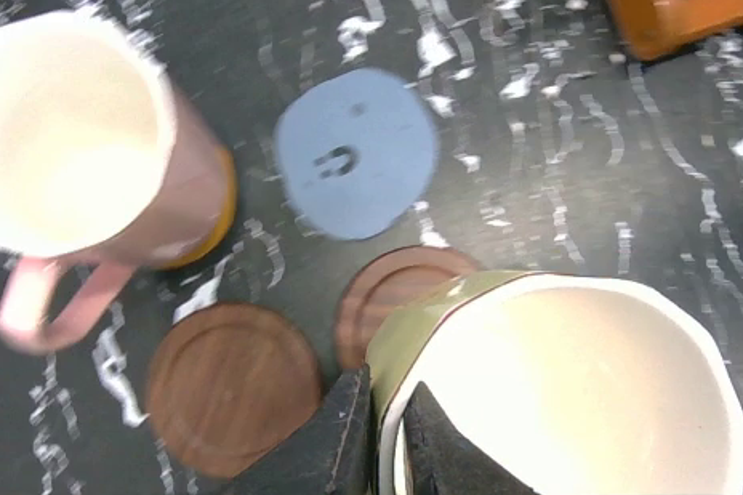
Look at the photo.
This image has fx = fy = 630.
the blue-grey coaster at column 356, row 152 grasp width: 84 mm.
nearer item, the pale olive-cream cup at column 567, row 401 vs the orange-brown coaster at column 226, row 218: The pale olive-cream cup.
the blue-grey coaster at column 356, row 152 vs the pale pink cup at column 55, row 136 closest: The pale pink cup.
